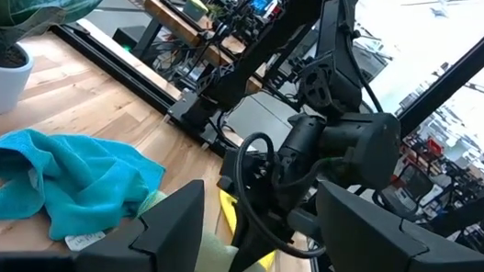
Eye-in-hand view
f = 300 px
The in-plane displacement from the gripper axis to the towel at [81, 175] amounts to 20 cm to the left and 10 cm down.
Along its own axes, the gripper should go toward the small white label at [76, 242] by 19 cm to the left and 16 cm down.
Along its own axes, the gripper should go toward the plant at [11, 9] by 27 cm to the left and 8 cm up.
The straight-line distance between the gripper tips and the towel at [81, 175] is 32 cm.
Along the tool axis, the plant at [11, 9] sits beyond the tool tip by 27 cm.
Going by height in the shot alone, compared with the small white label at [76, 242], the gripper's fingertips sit higher.
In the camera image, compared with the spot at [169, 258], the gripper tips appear higher.
